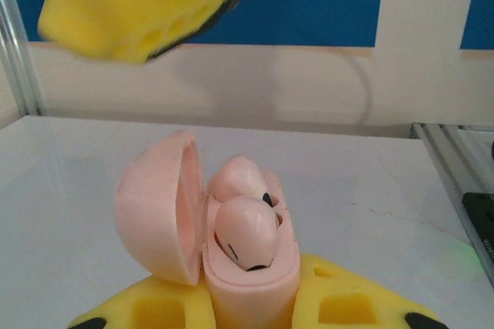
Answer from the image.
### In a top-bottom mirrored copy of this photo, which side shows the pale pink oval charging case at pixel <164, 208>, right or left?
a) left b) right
a) left

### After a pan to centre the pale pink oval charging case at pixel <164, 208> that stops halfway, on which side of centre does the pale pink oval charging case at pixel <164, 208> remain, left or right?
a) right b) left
b) left

